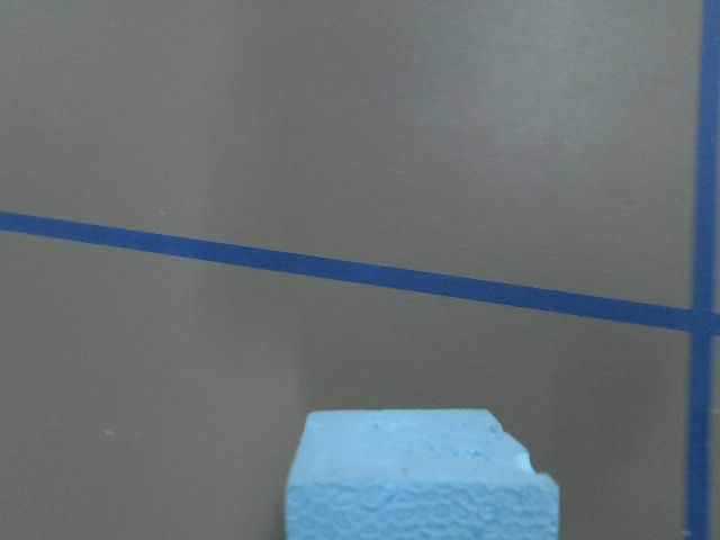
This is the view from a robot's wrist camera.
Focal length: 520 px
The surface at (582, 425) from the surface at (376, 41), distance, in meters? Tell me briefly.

Around 0.210 m.

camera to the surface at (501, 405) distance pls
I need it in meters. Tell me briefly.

Around 0.235 m.

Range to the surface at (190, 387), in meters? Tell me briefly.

Somewhere near 0.255 m.

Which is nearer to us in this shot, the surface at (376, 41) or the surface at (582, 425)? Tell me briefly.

Should be the surface at (582, 425).

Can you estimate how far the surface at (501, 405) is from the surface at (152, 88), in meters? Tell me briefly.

I get 0.239 m.

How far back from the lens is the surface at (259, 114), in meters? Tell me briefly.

0.269 m or so.

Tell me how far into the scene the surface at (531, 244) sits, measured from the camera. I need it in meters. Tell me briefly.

0.244 m or so.

